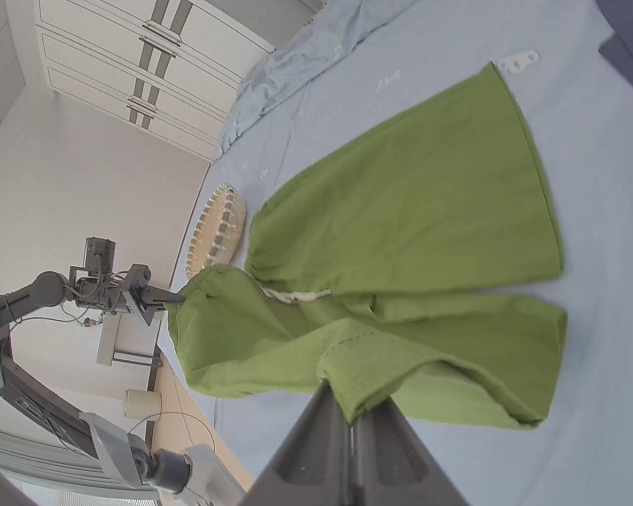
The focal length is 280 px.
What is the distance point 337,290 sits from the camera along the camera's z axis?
1.046 feet

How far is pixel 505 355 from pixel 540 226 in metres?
0.106

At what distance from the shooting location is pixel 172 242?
3349 mm

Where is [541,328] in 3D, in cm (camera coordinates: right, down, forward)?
(16.3, 5.8, 16.2)

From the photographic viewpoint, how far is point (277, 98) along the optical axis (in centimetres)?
83.6

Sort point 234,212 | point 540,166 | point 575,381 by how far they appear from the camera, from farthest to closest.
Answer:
point 234,212, point 540,166, point 575,381

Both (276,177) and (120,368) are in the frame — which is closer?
(276,177)

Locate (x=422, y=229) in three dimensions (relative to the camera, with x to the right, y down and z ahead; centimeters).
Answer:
(10.9, -2.3, 27.3)

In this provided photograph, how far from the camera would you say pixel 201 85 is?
1519 mm

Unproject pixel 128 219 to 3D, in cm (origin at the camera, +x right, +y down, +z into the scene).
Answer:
(-228.6, -37.9, 301.8)

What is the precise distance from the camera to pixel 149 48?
1.244 meters

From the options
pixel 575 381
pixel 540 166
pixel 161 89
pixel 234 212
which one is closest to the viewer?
pixel 575 381

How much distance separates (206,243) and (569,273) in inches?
33.16

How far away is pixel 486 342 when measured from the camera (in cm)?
19.3

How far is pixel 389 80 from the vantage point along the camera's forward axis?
403 mm

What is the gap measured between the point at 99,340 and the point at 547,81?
389.1cm

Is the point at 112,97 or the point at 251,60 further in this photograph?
the point at 112,97

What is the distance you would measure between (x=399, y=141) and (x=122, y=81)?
2197 mm

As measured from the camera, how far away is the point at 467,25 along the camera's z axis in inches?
11.58

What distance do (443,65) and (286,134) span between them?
45.2cm

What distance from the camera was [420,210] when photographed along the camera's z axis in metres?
0.283

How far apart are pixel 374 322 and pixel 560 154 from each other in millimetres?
241

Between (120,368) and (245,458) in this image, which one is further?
(120,368)
